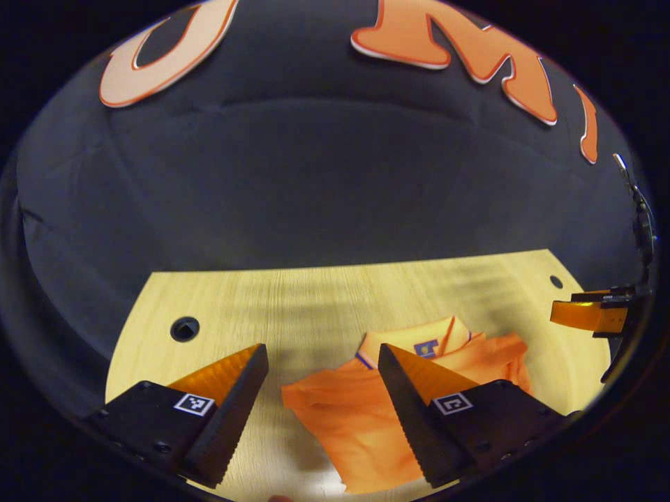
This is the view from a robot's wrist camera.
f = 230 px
distance from camera to point (290, 126): 22.6 cm.
distance camera to point (456, 328): 27.7 cm.
point (382, 277) distance from lens: 40.0 cm.
closer to camera (point (206, 405) vs point (145, 341)): Point (206, 405).
point (444, 310) depth (from camera): 32.5 cm.
point (280, 230) depth from viewpoint: 34.3 cm.
point (280, 230) ↔ point (456, 328) distance: 32.0 cm.
